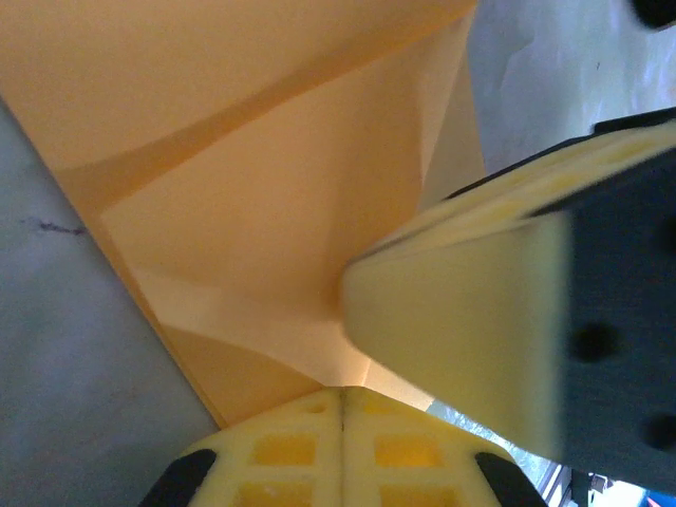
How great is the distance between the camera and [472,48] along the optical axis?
0.362 ft

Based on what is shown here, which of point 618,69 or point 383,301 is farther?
point 618,69

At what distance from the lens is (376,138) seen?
0.296 feet

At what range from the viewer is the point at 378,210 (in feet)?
0.311

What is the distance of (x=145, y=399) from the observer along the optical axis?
64 mm

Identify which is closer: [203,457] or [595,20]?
[203,457]

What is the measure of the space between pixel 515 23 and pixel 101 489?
15.1 cm

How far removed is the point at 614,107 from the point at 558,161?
159 millimetres

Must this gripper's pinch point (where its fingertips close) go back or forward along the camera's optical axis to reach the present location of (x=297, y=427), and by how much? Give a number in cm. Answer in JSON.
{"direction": "back", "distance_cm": 2.3}

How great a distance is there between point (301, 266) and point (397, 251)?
0.78 inches

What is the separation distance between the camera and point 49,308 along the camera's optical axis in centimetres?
5.3

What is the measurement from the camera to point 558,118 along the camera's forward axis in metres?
0.158

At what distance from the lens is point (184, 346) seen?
67 mm

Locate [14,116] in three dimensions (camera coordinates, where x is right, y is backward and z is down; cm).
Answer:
(-3.8, -4.8, -1.6)

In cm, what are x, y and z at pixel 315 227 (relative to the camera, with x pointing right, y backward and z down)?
(-0.5, -8.2, -0.5)

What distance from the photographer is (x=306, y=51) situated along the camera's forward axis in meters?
0.074

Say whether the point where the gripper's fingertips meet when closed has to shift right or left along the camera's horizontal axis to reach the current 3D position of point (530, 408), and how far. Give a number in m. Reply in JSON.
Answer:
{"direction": "right", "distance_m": 0.026}

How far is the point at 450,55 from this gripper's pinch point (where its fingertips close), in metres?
0.085

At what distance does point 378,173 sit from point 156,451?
0.224ft

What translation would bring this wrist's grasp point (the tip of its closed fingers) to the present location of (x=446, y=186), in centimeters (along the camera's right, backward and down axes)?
(2.8, -1.7, -4.8)

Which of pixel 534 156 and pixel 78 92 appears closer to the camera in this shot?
pixel 78 92

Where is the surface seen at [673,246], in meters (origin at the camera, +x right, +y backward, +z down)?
(0.043, -0.053, -0.001)

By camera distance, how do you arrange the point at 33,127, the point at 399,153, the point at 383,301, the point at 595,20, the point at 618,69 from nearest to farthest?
the point at 33,127
the point at 383,301
the point at 399,153
the point at 595,20
the point at 618,69

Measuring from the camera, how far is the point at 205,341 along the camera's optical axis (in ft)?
0.228

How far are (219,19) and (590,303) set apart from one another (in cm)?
6.7

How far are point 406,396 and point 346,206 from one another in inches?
2.32

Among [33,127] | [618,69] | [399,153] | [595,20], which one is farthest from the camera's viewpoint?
[618,69]
